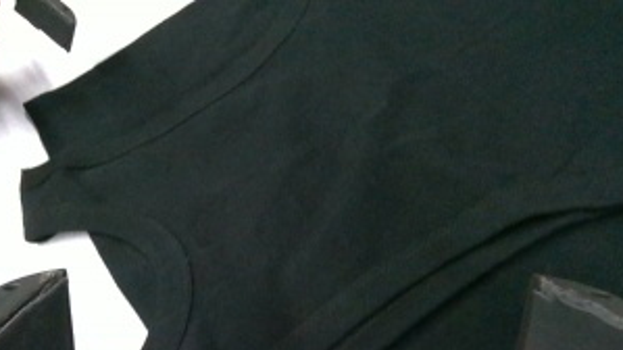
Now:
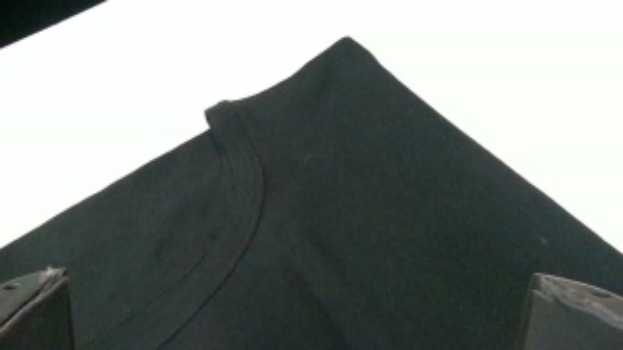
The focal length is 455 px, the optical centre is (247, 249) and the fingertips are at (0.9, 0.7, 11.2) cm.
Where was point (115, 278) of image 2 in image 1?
[203, 53]
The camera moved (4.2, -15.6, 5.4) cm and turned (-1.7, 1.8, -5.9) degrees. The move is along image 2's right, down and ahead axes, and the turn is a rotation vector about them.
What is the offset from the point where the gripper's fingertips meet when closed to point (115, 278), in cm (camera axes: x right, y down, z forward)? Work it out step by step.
Match in image 1: (203, 53)
Lens distortion: small
With the camera's turn undone = (203, 53) rotated by (1.7, -1.8, 5.9) degrees = (209, 32)
Disparity in y = 32 - 278 = -246 px
Pixels from centre = 32 - 249 = -217 px
Depth = (focal length · move down - pixels from centre · move ahead) / disparity = (455 · (-15.6) - (-217) · 5.4) / (-246) = (-7098 - (-1171.8)) / (-246) = -5926.2 / (-246) = 24.1 cm
Right of the camera = (x - centre x) · depth / focal length = (115 - 247) · 24.1 / 455 = -7.0 cm
Down from the camera = (y - centre y) · depth / focal length = (278 - 249) · 24.1 / 455 = 1.5 cm
Offset = (right, down, depth) - fingertips = (-7.0, 1.5, 24.1) - (0.9, 0.7, 11.2) = (-7.9, 0.8, 12.9) cm
If I closed now, would that point be between the fingertips? no
